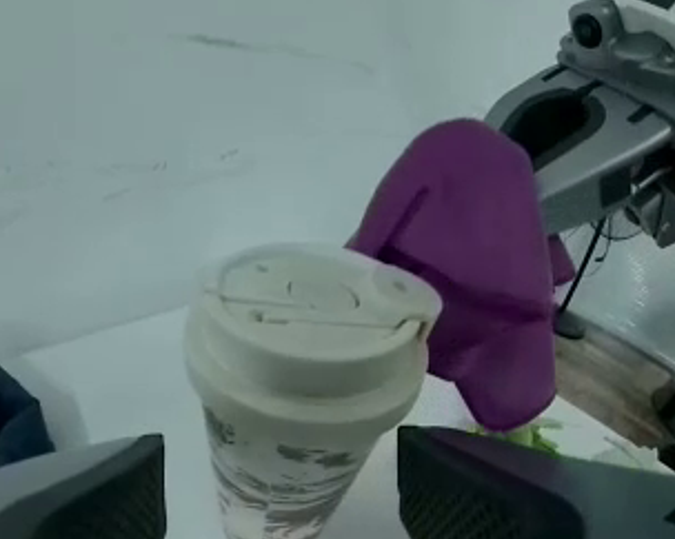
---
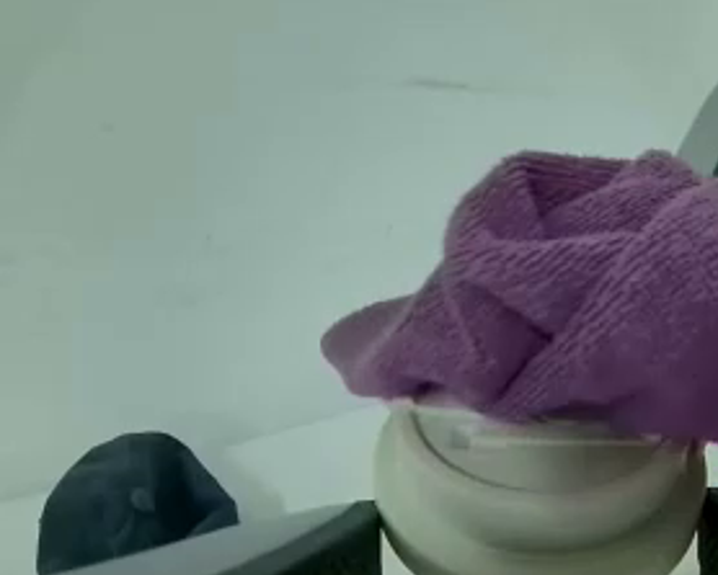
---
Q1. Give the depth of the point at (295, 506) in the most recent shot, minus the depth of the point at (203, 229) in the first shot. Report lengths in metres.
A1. -0.096 m

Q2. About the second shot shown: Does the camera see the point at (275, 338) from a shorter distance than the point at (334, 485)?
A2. no

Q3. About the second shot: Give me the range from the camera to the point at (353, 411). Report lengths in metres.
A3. 0.420 m

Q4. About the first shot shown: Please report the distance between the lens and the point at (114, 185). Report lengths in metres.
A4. 0.293 m

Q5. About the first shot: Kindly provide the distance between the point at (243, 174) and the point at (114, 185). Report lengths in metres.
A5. 0.161 m

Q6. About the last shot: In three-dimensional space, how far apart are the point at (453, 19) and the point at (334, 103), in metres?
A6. 0.139 m

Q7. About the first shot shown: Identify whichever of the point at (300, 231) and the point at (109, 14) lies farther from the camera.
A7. the point at (300, 231)

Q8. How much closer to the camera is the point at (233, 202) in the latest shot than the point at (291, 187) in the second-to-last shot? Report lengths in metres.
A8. 0.120 m

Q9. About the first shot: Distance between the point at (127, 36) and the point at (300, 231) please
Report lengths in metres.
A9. 0.352 m

